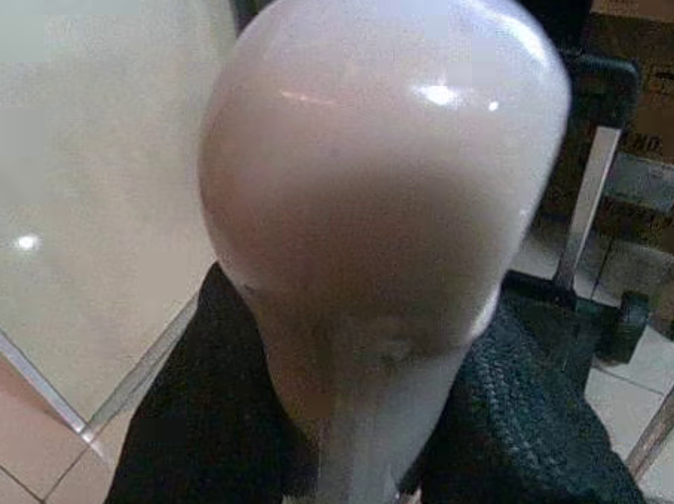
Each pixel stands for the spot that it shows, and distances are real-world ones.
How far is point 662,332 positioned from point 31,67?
0.907m

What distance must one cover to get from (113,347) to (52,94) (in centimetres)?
39.4

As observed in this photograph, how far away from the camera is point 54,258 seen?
732mm

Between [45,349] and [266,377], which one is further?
[45,349]

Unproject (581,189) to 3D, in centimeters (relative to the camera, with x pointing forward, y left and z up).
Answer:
(73.3, -28.9, 7.5)

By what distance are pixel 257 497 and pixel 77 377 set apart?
872mm

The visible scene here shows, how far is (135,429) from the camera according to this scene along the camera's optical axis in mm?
62

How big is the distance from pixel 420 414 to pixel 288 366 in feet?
0.051

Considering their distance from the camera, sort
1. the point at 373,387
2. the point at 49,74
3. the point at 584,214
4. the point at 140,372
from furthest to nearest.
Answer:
1. the point at 140,372
2. the point at 584,214
3. the point at 49,74
4. the point at 373,387

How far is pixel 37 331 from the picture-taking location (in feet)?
2.455

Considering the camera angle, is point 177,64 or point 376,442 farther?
point 177,64

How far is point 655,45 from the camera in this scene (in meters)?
0.765

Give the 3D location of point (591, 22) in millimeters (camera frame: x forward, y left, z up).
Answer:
(746, -311, 281)

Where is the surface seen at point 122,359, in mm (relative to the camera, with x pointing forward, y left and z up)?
(900, 328, -165)

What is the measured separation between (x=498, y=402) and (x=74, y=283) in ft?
2.623

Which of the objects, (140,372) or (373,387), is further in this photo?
(140,372)

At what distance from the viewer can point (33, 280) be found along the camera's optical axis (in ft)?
2.347

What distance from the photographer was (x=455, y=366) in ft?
0.213

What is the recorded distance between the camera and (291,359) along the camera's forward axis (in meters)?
0.062

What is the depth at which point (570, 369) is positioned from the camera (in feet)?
2.757

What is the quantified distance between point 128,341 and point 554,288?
2.072 feet

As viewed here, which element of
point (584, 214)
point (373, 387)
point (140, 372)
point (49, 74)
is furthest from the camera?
point (140, 372)

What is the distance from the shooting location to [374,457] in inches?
2.71
